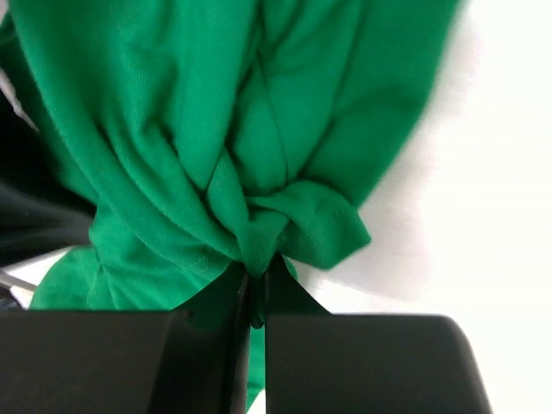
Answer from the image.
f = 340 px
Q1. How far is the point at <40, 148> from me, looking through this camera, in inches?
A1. 5.9 inches

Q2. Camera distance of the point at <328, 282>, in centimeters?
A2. 18.9 centimeters

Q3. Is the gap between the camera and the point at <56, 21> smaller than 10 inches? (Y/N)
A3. Y

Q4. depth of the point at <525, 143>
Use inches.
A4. 4.5 inches

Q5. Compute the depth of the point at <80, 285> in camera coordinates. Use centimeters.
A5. 23.5 centimeters

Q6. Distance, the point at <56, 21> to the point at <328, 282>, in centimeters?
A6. 16.6 centimeters

